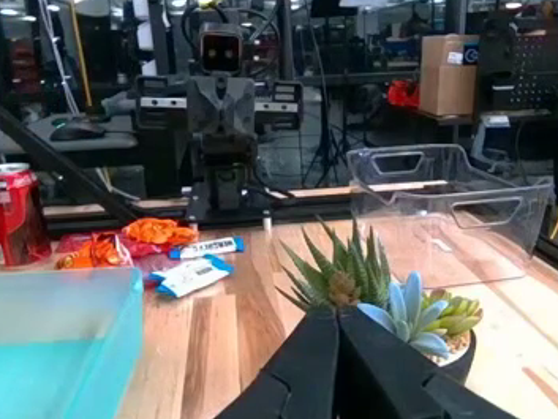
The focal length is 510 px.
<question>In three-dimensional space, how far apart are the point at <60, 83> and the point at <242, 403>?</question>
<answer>They're about 375.1 cm apart.</answer>
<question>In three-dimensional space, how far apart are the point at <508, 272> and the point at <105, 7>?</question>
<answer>They're about 344.4 cm apart.</answer>
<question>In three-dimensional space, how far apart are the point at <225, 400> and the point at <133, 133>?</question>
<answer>They're about 94.1 cm apart.</answer>
